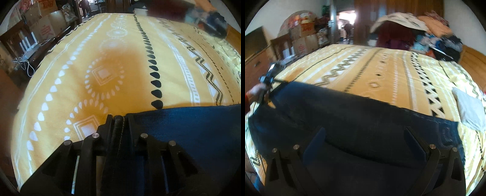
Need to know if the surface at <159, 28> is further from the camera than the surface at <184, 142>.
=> yep
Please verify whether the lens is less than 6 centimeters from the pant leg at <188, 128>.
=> nope
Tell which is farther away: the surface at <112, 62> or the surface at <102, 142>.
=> the surface at <112, 62>
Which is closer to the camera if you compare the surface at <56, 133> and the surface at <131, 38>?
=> the surface at <56, 133>
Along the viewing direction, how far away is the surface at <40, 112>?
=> 15.4 centimeters
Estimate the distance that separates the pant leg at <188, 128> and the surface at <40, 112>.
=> 29.5 centimeters
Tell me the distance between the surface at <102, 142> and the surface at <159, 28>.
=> 58.0 centimeters
